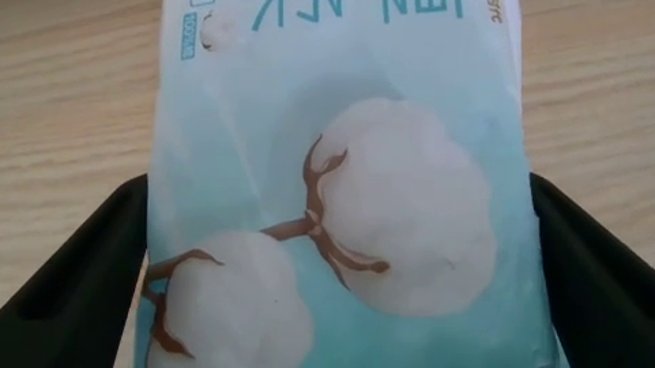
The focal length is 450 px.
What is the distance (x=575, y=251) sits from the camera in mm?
91

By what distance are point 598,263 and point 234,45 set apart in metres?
0.098

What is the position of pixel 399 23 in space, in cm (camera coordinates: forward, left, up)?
(11.7, -1.9, 4.1)

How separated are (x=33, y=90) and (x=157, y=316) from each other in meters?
0.148

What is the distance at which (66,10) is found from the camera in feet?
0.685

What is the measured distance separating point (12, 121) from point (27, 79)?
2.2cm

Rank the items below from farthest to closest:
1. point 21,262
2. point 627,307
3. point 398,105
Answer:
point 21,262
point 398,105
point 627,307

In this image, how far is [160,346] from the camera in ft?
0.344

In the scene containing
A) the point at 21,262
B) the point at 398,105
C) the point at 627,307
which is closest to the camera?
the point at 627,307

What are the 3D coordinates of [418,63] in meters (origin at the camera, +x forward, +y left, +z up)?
(0.113, -0.023, 0.030)

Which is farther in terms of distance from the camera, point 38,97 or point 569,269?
point 38,97

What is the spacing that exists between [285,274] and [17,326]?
54mm

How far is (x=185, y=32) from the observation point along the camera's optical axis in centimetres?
12.2

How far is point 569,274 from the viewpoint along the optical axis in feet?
0.305

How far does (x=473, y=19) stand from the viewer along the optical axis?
0.118 meters

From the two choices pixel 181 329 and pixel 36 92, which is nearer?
pixel 181 329

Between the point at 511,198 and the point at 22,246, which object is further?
the point at 22,246

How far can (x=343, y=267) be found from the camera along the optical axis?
0.340 ft

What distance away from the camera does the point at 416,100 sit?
0.110m

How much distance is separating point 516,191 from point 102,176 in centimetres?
15.9

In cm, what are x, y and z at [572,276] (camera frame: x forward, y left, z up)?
(9.2, -5.0, -1.9)

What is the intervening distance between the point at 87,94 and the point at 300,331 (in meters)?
0.157

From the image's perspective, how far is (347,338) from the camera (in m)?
0.100
